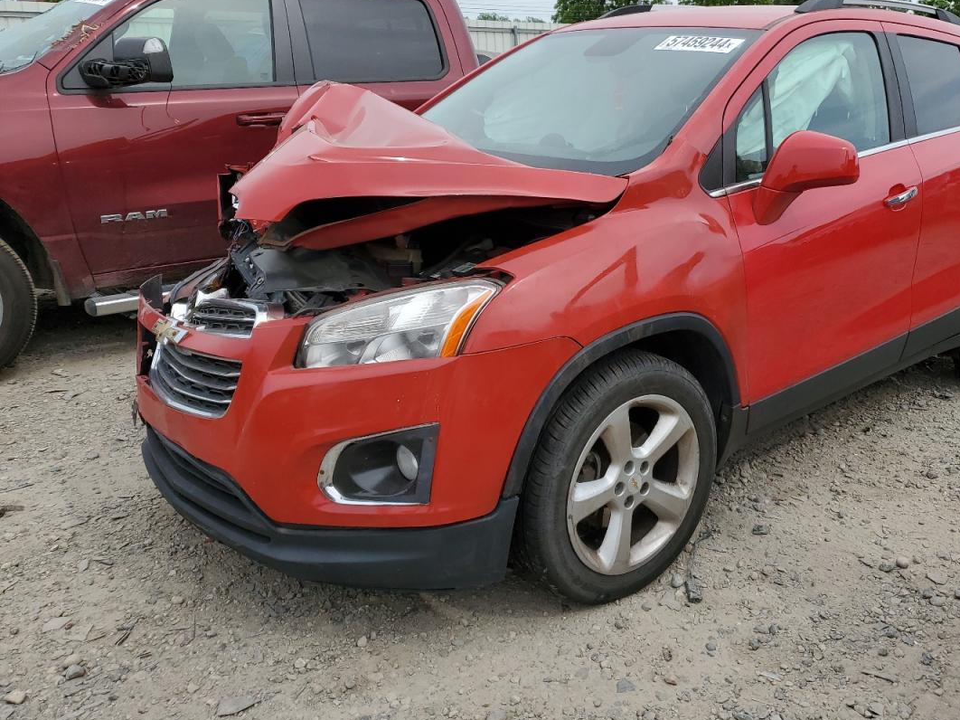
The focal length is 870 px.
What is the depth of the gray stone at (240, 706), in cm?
222.3
